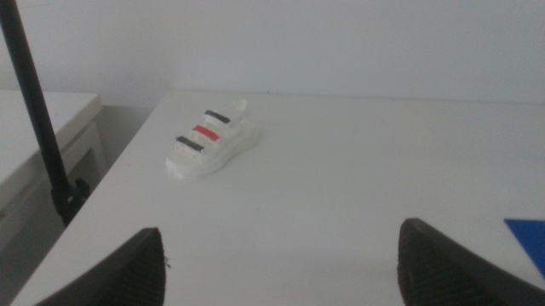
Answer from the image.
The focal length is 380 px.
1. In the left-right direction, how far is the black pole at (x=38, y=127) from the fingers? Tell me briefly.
0.264 meters left, roughly.
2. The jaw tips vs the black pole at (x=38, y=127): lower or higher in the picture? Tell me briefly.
The jaw tips are lower in the picture.
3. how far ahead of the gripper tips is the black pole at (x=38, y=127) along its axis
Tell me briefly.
0.316 meters from the fingertips.
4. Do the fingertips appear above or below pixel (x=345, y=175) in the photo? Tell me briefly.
The fingertips appear below pixel (x=345, y=175) in the photo.
